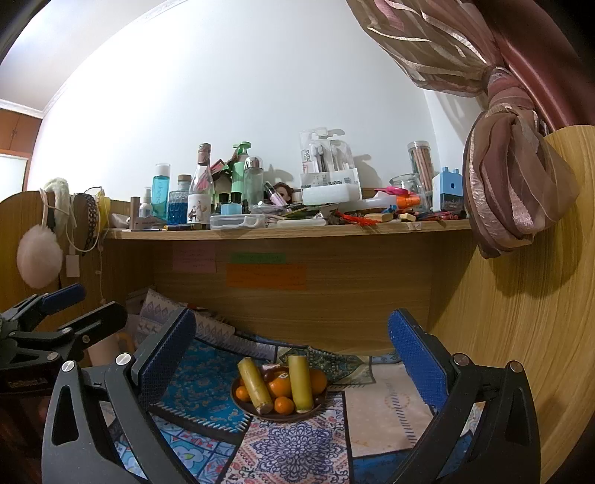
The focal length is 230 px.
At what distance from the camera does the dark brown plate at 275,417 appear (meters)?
0.32
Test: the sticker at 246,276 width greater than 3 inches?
no
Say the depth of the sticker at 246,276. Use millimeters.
573
